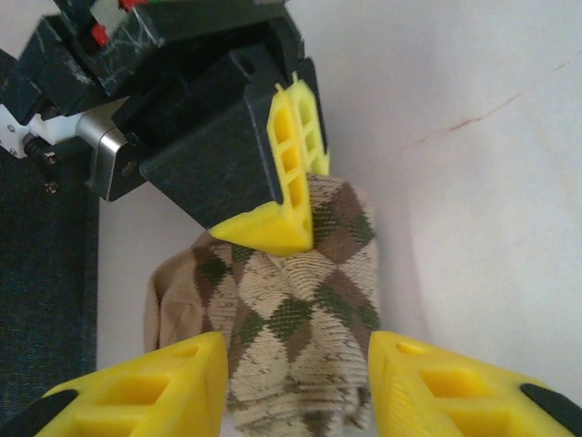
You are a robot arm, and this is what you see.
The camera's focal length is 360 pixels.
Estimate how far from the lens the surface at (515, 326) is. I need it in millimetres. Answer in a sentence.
That's 129 millimeters.
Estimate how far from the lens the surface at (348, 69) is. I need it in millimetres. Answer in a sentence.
That's 197 millimeters.
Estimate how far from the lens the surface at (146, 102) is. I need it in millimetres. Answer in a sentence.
That's 118 millimeters.
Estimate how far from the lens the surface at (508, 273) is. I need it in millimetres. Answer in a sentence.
That's 135 millimeters.
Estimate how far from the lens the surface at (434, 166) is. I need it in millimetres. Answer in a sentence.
That's 160 millimeters.
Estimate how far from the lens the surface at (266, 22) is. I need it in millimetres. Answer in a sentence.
That's 112 millimeters.
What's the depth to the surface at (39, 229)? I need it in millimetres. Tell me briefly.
Somewhere near 214 millimeters.
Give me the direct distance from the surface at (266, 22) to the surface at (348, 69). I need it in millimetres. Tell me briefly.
Roughly 97 millimeters.
